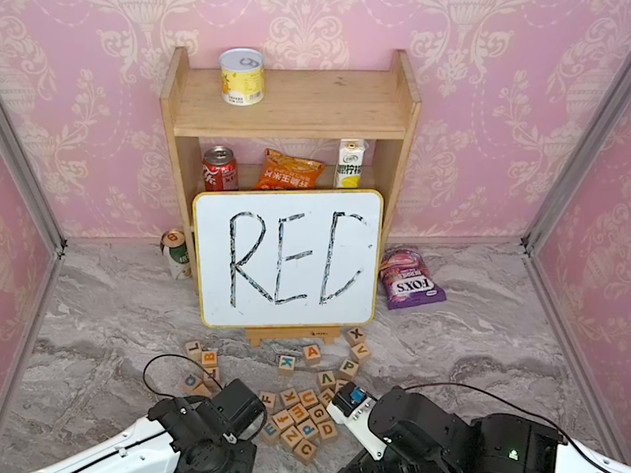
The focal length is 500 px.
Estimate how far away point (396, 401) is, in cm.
53.3
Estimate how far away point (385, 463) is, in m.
0.599
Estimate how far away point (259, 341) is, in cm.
103.9
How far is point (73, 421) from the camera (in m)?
0.941
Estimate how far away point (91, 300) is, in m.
1.120
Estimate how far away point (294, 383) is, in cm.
98.7
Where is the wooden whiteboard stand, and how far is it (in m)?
(329, 335), 1.009 m
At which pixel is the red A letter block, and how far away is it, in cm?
(310, 354), 99.4 cm
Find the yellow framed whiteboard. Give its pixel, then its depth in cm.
(313, 267), 95.5 cm
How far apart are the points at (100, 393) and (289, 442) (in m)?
0.386
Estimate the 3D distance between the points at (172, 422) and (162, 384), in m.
0.426
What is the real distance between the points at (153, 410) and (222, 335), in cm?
47.5
